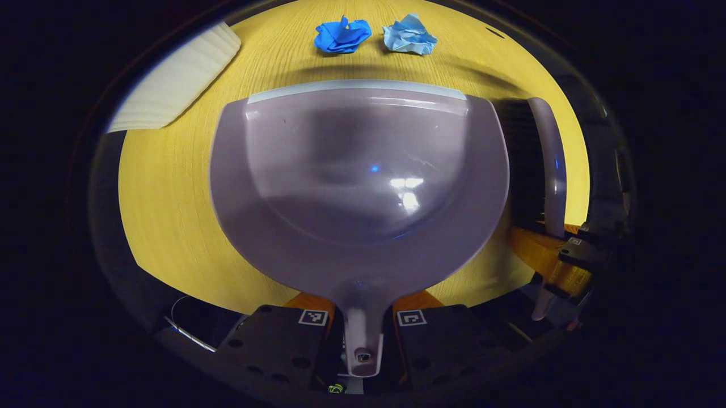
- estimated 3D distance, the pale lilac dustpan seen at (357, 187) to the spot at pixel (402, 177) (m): 0.035
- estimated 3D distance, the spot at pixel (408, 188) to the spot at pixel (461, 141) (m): 0.066
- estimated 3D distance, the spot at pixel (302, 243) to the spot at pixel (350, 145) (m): 0.090
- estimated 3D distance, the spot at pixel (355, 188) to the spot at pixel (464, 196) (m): 0.085
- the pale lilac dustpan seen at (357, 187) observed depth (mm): 132
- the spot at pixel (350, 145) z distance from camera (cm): 12.6
